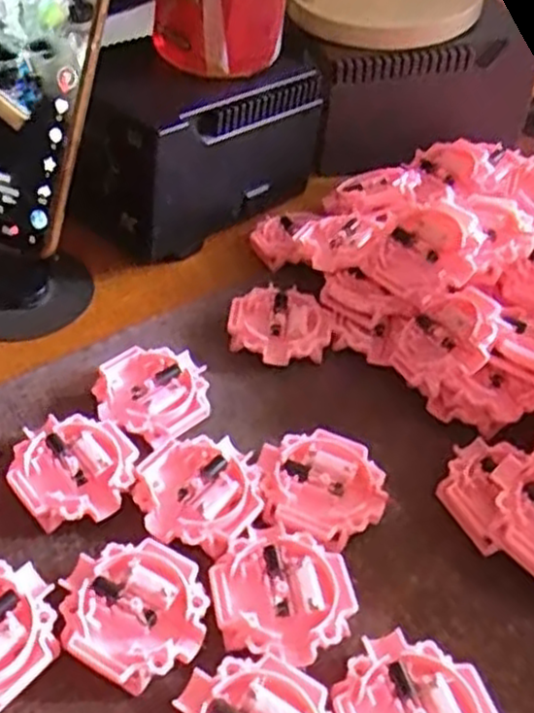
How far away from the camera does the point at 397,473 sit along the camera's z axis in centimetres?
35.1

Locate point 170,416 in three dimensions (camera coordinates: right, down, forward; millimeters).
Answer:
(-45, 28, 345)

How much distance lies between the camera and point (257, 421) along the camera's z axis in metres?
0.368

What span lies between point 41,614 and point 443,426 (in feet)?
0.669

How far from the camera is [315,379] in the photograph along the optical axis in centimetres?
39.1

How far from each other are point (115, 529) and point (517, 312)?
22.0cm

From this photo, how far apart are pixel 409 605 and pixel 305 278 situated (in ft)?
0.668

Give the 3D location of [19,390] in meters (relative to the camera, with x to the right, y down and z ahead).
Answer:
(-0.121, 0.017, 0.358)

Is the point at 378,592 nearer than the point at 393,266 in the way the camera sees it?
Yes

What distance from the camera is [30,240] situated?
0.352 m

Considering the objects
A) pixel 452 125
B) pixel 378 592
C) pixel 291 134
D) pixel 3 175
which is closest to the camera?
pixel 378 592

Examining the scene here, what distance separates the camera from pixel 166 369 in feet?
1.193

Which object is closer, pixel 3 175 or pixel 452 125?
pixel 3 175

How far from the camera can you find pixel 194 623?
276 mm

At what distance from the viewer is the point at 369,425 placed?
0.372 m

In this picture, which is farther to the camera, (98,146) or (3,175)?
(98,146)

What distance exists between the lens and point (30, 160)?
344mm

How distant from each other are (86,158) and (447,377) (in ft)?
0.737

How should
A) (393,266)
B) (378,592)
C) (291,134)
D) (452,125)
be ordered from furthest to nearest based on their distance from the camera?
1. (452,125)
2. (291,134)
3. (393,266)
4. (378,592)

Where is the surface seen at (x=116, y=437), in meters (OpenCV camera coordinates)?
(-0.067, 0.036, 0.329)

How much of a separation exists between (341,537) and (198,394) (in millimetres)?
93

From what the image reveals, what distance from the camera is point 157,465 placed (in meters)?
0.325

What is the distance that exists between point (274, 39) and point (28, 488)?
0.962 ft
